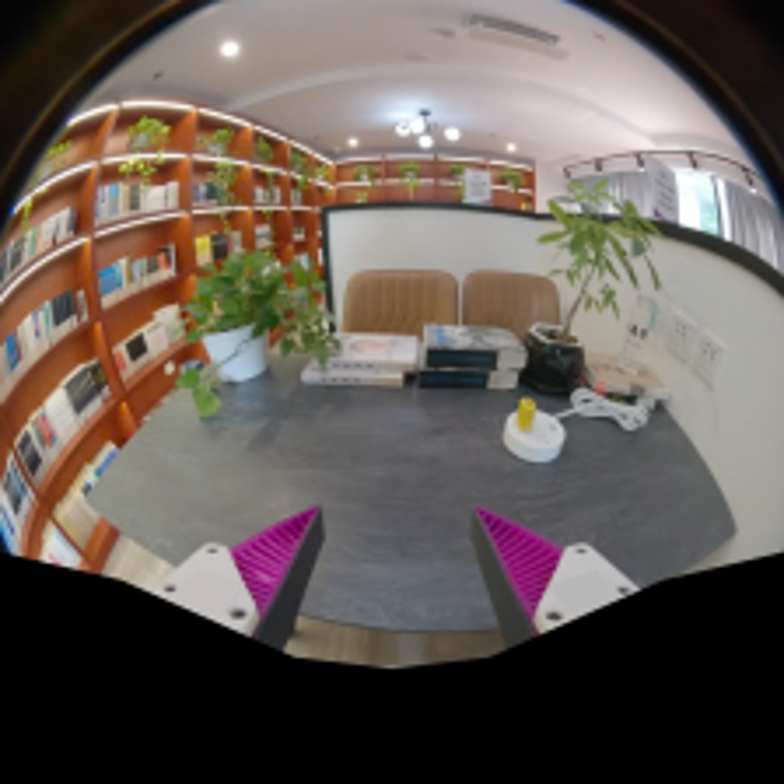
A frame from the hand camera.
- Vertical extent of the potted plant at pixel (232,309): 0.27 m
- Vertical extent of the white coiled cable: 0.04 m
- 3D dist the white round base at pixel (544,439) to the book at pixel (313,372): 0.46 m
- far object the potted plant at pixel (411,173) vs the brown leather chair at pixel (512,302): the potted plant
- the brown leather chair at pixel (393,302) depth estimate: 1.08 m
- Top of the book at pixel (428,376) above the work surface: 0.04 m
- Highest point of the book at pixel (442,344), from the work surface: 0.09 m
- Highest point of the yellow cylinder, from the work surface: 0.07 m
